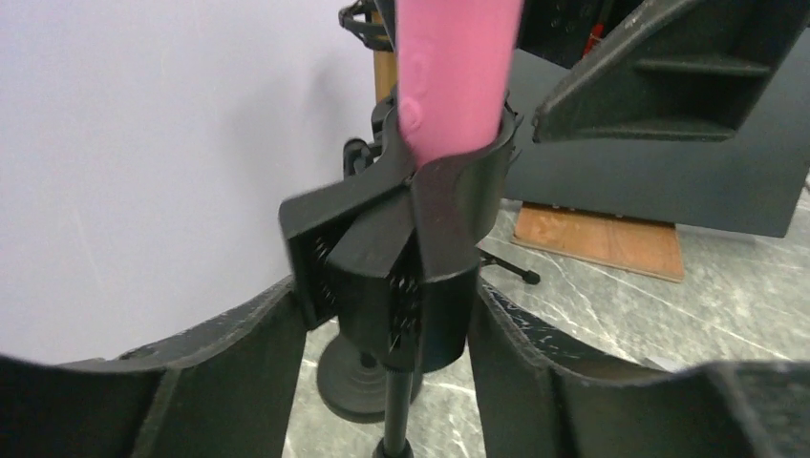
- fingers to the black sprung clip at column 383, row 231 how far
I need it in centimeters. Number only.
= 5.2
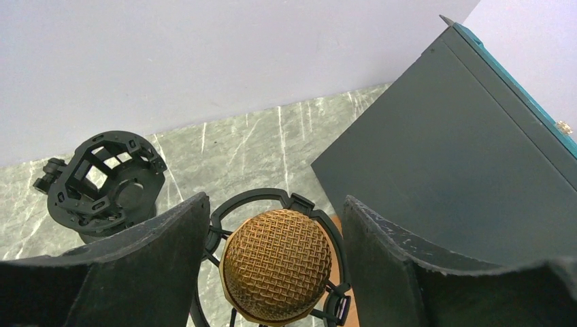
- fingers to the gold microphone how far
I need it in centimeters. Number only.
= 4.3
